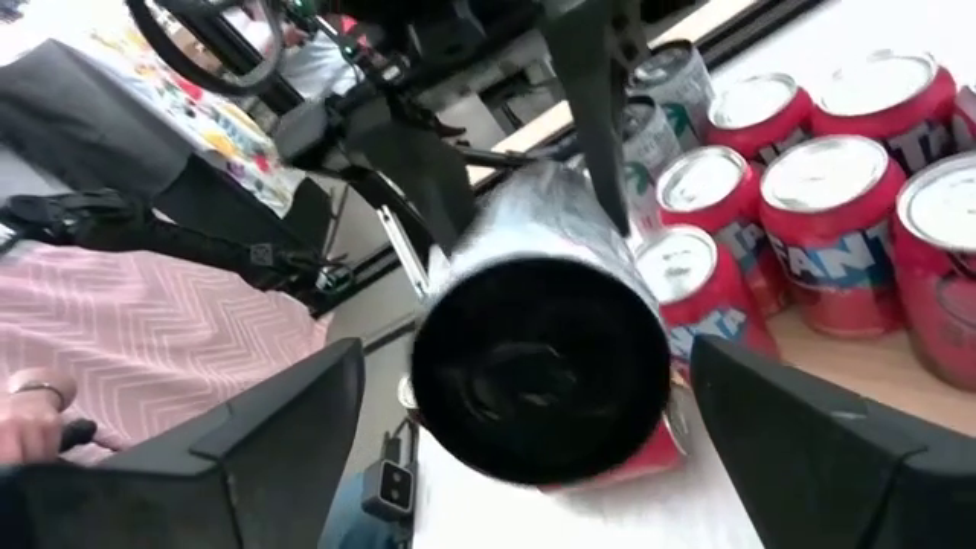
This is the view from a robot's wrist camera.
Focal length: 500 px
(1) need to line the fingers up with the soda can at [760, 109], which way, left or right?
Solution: right
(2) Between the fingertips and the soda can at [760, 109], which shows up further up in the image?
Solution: the soda can at [760, 109]
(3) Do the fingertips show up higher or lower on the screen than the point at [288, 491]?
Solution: higher
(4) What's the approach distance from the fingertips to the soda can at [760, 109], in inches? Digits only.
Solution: 9.4
